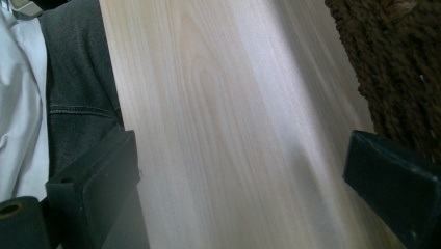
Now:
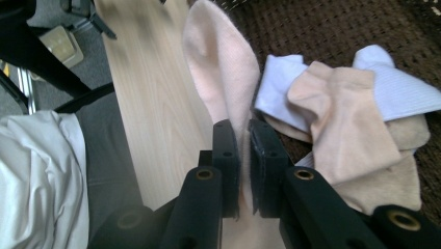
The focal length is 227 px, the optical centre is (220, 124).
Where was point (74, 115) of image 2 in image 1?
[36, 18]
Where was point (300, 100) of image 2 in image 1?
out of view
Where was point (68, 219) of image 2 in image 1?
[14, 155]
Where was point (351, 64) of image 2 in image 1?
out of view
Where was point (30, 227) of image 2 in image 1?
out of view
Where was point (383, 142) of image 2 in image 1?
out of view
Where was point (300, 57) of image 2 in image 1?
out of view
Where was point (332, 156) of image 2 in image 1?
out of view
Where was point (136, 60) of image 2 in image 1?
out of view
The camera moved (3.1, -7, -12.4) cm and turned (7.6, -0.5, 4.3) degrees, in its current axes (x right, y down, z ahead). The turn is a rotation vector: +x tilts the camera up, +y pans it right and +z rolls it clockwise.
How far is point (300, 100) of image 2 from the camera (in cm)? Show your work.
In image 1: out of view, so can't triangulate
Depth ≈ 24.3 cm
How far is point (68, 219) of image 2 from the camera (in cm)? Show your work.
In image 1: (14, 155)
Lens distortion: small
With the camera's turn undone = (14, 155) rotated by (-7.6, 0.5, -4.3) degrees = (15, 202)
Shift in x = 15 - 68 = -53 px
Pixels from centre = 15 - 220 = -205 px
Depth = (focal length · move right - pixels from centre · move ahead) / shift = (227 · 3.1 - (-205) · (-12.4)) / (-53) = (703.7 - 2542) / (-53) = -1838.3 / (-53) = 34.7 cm
